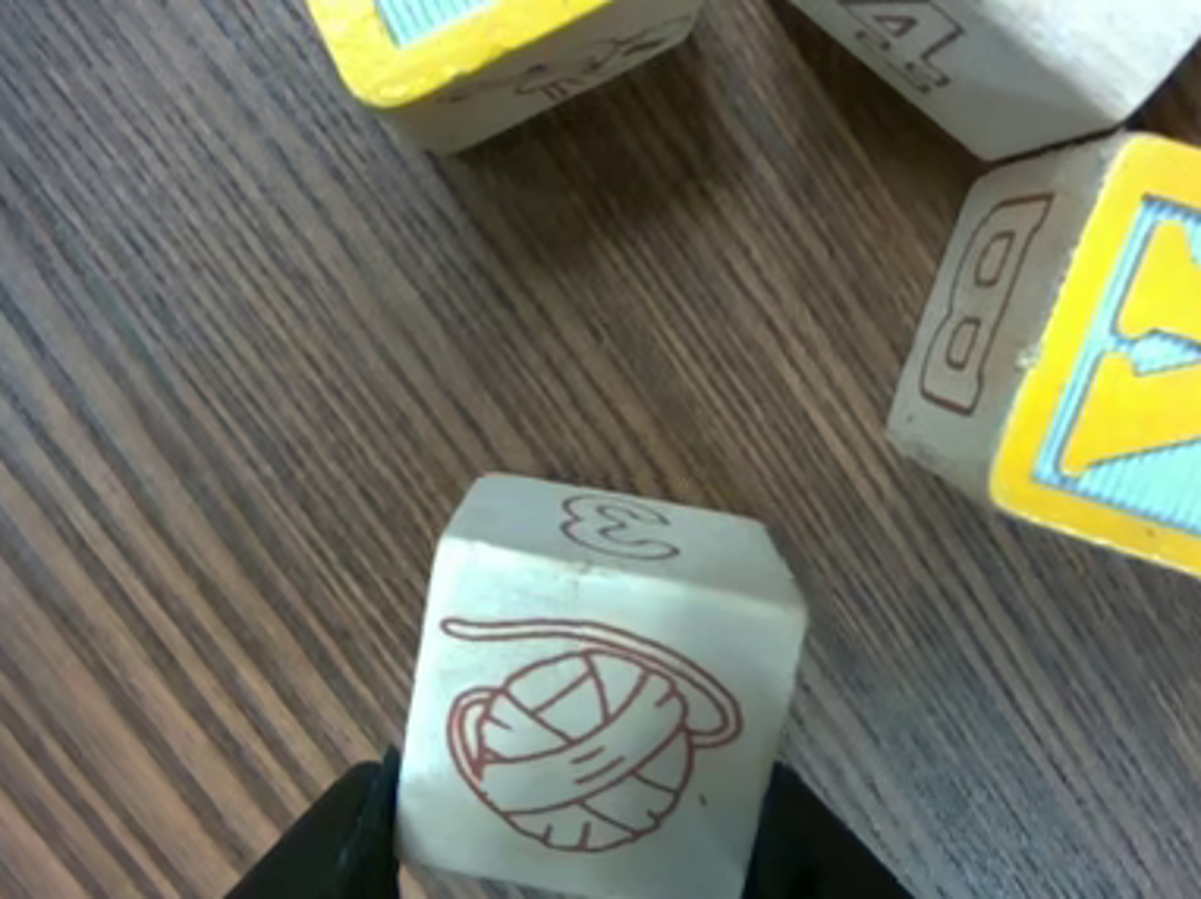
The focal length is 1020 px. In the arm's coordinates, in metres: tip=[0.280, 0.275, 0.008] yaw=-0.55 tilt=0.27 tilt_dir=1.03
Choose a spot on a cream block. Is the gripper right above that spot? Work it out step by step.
Cream block: pixel (598, 699)
Spot straight below the gripper: (570, 810)
Error right in the picture ≈ 0.003 m
Error up in the picture ≈ 0.015 m
Picture right, in the arm's axes = (cos(yaw), sin(yaw)) = (cos(-0.55), sin(-0.55)) = (0.853, -0.523)
Picture up, in the arm's axes = (-sin(yaw), cos(yaw)) = (0.523, 0.853)
Move = error right × picture right + error up × picture up = 0.003 × (0.853, -0.523) + 0.015 × (0.523, 0.853) = (0.010, 0.011) m
Goal = tip + move = (0.280, 0.275) + (0.010, 0.011) = (0.290, 0.286) m
Length of the move = √(0.010² + 0.011²) = 0.015 m
Lined up (within 0.02 m)? 0.015 < 0.02, so yes
